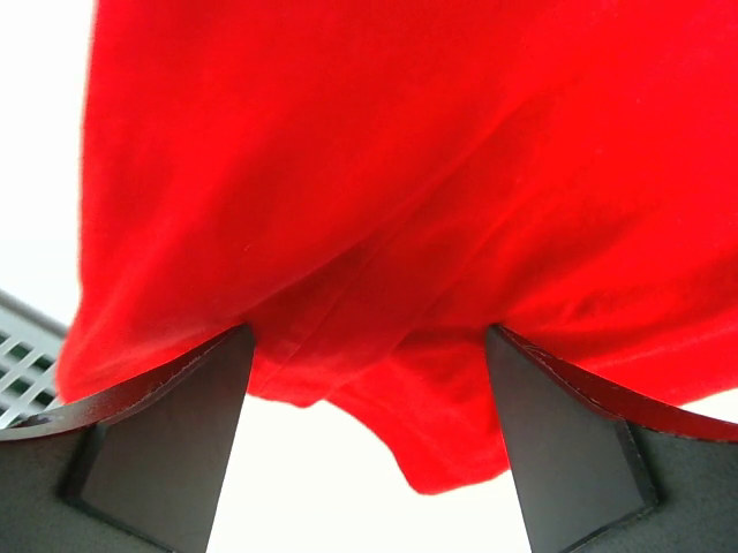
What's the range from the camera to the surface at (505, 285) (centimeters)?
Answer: Around 13 cm.
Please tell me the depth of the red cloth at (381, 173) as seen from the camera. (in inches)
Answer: Around 4 in.
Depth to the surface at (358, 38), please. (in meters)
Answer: Around 0.10 m.
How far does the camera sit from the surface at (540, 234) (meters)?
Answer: Around 0.12 m.
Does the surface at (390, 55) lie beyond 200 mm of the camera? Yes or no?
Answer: No.
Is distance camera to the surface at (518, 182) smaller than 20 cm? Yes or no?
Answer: Yes.
